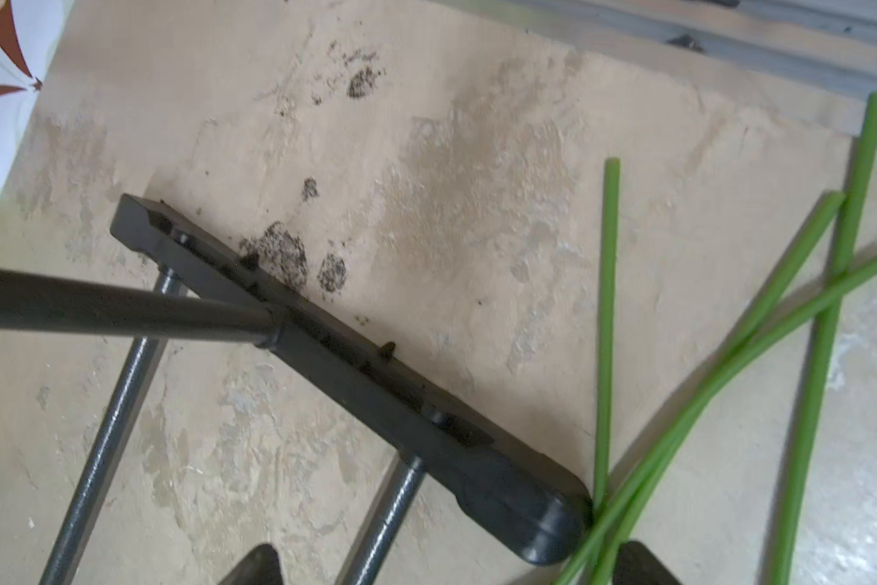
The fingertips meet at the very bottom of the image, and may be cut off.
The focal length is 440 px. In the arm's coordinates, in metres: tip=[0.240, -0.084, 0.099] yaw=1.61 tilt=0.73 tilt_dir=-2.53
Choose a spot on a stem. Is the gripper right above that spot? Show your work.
Stem: pixel (870, 137)
Going straight down, the gripper lands at: (529, 497)
Gap right in the picture ≈ 0.108 m
Gap up in the picture ≈ 0.111 m
Picture right, in the arm's axes = (cos(yaw), sin(yaw)) = (cos(1.61), sin(1.61)) = (-0.039, 0.999)
Picture up, in the arm's axes = (-sin(yaw), cos(yaw)) = (-0.999, -0.039)
Move = gap right × picture right + gap up × picture up = 0.108 × (-0.039, 0.999) + 0.111 × (-0.999, -0.039) = (-0.115, 0.104) m
New position = tip + move = (0.240, -0.084) + (-0.115, 0.104) = (0.125, 0.020) m
Distance to move = √((-0.115)² + 0.104²) = 0.155 m
Lined up (within 0.02 m)? 0.155 ≥ 0.02, so no
